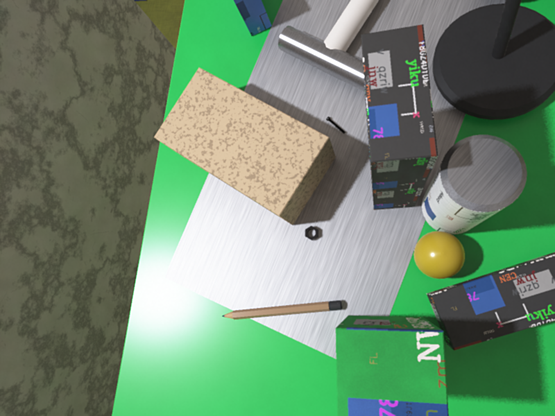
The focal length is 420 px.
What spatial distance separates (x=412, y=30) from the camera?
0.875ft

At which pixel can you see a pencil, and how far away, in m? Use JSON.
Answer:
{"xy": [285, 310], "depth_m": 0.414}

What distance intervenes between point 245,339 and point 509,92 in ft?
1.146

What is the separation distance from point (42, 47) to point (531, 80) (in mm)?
636

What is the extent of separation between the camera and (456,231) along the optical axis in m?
0.376

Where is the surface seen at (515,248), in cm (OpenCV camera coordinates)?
(21.8, 3.7, 38.5)

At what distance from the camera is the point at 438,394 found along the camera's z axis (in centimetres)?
26.1

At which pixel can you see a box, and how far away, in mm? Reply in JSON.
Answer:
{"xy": [248, 144], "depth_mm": 396}

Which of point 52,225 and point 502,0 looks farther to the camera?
point 52,225

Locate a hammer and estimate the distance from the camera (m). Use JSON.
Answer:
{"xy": [334, 46], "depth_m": 0.435}

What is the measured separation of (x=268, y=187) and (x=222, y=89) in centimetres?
11.2

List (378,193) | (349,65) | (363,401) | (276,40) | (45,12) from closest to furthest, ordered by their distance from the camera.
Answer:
1. (363,401)
2. (378,193)
3. (349,65)
4. (276,40)
5. (45,12)

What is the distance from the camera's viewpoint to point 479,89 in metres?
0.400

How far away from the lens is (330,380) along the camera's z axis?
401 mm

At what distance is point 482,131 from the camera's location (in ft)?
1.346

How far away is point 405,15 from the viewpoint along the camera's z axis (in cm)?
44.9

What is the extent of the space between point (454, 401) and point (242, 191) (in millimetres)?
268

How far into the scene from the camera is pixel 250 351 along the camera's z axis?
42.4cm

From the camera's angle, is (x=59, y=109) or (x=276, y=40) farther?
(x=59, y=109)

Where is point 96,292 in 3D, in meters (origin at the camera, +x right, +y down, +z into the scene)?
(-0.338, 0.158, 0.786)
